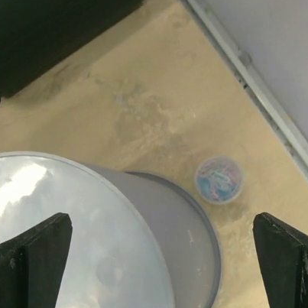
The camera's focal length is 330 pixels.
What's the grasp width for the small round tub @ (219,179)? Answer in cm. Leave out the unit. 6.0
